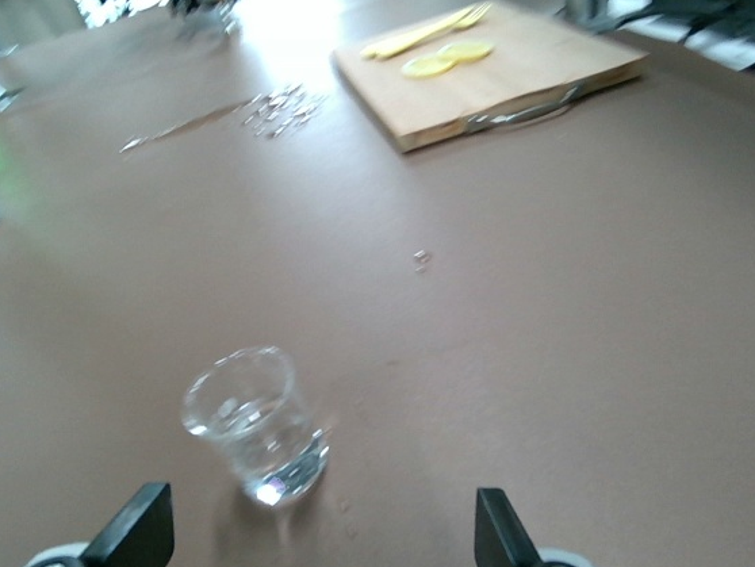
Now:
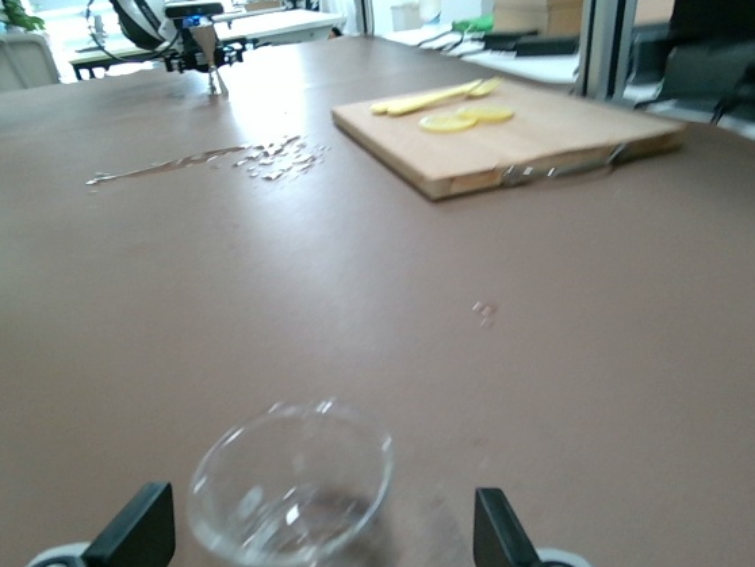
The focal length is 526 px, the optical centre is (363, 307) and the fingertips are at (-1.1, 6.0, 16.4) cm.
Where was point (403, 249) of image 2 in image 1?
[372, 204]
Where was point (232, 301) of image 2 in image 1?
[236, 261]
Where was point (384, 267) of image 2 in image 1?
[354, 223]
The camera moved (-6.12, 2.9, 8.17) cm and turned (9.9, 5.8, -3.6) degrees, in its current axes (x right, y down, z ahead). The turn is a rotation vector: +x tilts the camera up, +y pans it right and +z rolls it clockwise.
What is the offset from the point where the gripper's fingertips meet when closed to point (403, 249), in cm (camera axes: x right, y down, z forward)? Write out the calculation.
Same point in image 1: (372, 204)
Lens distortion: small
Without the rotation = (372, 204) rotated by (-9.9, -5.8, 3.6) degrees = (322, 295)
Shift in x = 322 - 403 = -81 px
Pixels from centre = 322 - 363 = -41 px
Depth = (focal length * move right - pixels from centre * move ahead) / shift = (526 * (-6.12) - (-41) * 8.17) / (-81) = (-3219.12 - (-334.97)) / (-81) = -2884.15 / (-81) = 35.6 cm
Right of the camera = (x - centre x) * depth / focal length = (403 - 363) * 35.6 / 526 = 2.7 cm
Down from the camera = (y - centre y) * depth / focal length = (249 - 307) * 35.6 / 526 = -3.9 cm
Offset = (right, down, depth) - fingertips = (2.7, -3.9, 35.6) - (-1.1, 6.0, 16.4) = (3.8, -9.9, 19.2) cm
Between the fingers? no
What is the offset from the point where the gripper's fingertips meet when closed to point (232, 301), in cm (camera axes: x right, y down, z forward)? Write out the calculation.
Same point in image 1: (236, 261)
Lens distortion: small
Without the rotation = (236, 261) rotated by (-9.9, -5.8, 3.6) degrees = (179, 342)
Shift in x = 179 - 232 = -53 px
Pixels from centre = 179 - 363 = -184 px
Depth = (focal length * move right - pixels from centre * move ahead) / shift = (526 * (-6.12) - (-184) * 8.17) / (-53) = (-3219.12 - (-1503.28)) / (-53) = -1715.84 / (-53) = 32.4 cm
Right of the camera = (x - centre x) * depth / focal length = (232 - 363) * 32.4 / 526 = -8.1 cm
Down from the camera = (y - centre y) * depth / focal length = (301 - 307) * 32.4 / 526 = -0.4 cm
Offset = (right, down, depth) - fingertips = (-8.1, -0.4, 32.4) - (-1.1, 6.0, 16.4) = (-7.0, -6.4, 16.0) cm
Between the fingers? no
